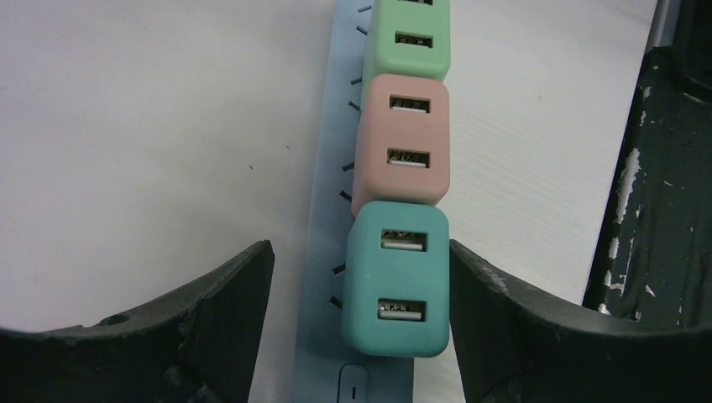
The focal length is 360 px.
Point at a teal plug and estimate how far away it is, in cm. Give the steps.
Pixel: (396, 280)
Edge pixels: (393, 356), (403, 203)
Size in the image = √((403 - 393)² + (356 - 203)²) = 153 px
Actual size ≈ 3.9 cm
Distance = focal length × actual size / size in the image = 360 × 3.9 / 153 = 9.2 cm
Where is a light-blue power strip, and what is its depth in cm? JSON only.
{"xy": [339, 375], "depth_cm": 12.6}
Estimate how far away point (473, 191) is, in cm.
18.3
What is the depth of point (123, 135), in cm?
17.4
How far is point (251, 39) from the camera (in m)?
0.196
